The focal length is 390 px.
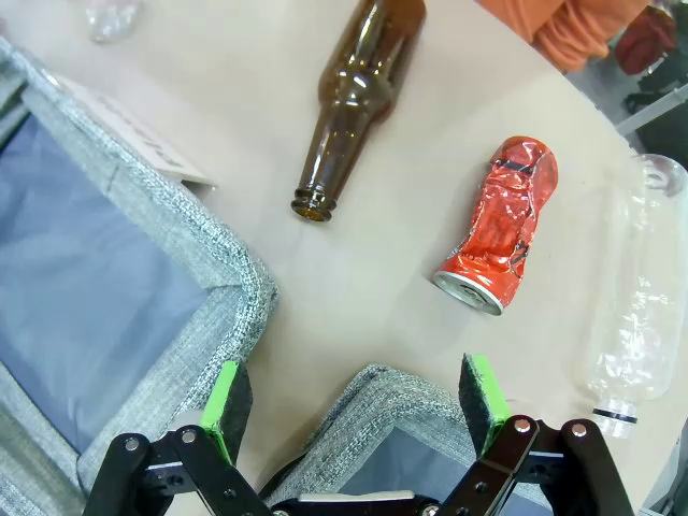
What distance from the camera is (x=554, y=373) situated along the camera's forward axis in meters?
0.273

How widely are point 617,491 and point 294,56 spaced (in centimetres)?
32.1

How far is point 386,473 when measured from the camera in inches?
9.28

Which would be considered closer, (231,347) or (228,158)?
(231,347)

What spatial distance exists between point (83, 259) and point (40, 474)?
0.150 metres

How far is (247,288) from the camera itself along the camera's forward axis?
6.10 inches

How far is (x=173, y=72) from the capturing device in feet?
0.852

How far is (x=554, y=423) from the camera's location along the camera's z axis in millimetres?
269

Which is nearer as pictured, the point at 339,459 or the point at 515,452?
the point at 515,452

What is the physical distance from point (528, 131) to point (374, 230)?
16.9 cm

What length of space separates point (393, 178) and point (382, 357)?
12.5cm

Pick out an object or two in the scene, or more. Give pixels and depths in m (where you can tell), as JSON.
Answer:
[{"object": "crushed clear bottle", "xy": [640, 312]}, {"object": "red can", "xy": [500, 226], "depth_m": 0.239}]

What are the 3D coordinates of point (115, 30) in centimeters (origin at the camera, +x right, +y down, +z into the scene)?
(-20.2, -20.7, 25.6)

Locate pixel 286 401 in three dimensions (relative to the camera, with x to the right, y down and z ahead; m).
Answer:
(-0.038, 0.089, 0.243)

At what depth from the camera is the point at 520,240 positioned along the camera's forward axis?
0.774ft

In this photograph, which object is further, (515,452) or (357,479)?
(357,479)

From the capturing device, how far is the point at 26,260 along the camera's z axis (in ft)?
0.705

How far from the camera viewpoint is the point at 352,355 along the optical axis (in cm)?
25.3
